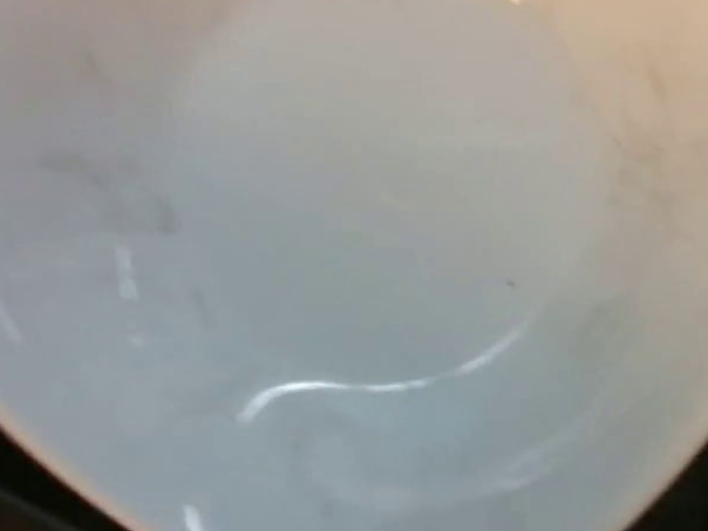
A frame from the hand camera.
### Give me the range from the camera to the spot at (415, 218). Measure in centimetres. Reply in plain English.
I'd say 18 cm.

### Give me the range from the camera to the spot at (368, 265). Measure in centimetres. Reply in plain English.
I'd say 18 cm.

### Give me the range from the camera to the spot at (108, 32). Measure in centimetres. Reply in plain English.
I'd say 17 cm.

### Give me the range from the camera to the spot at (536, 476). Measure in centimetres. Reply in plain English.
I'd say 17 cm.

